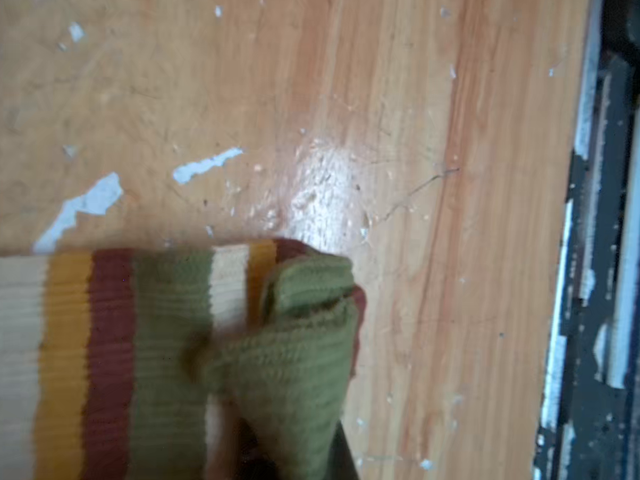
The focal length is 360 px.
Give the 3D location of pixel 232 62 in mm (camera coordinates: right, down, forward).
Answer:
(-24, -45, 95)

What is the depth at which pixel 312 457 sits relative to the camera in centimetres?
7.5

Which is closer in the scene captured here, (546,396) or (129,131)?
(129,131)

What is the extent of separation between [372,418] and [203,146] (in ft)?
0.307

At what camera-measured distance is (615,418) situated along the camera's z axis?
0.600 feet

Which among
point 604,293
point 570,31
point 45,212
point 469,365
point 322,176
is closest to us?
point 45,212

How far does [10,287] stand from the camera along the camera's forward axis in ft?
0.235

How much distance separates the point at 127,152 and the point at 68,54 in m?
0.024

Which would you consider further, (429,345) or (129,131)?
(429,345)

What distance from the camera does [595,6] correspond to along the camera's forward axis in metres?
0.172

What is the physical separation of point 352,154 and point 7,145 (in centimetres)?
8.8

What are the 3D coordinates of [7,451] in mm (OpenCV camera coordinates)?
(-66, 42, 72)

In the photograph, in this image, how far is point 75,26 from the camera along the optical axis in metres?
0.079

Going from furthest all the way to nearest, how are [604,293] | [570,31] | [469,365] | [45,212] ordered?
1. [604,293]
2. [570,31]
3. [469,365]
4. [45,212]

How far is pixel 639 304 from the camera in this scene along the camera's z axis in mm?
189

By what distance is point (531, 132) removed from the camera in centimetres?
14.9

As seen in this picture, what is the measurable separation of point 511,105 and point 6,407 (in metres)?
0.178

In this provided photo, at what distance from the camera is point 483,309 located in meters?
0.139

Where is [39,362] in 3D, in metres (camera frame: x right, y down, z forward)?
(-0.061, 0.025, 0.074)

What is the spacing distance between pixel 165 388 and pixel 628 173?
226 mm

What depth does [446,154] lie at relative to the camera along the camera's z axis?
0.130 meters

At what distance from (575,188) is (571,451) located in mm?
110

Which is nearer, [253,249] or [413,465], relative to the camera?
[253,249]
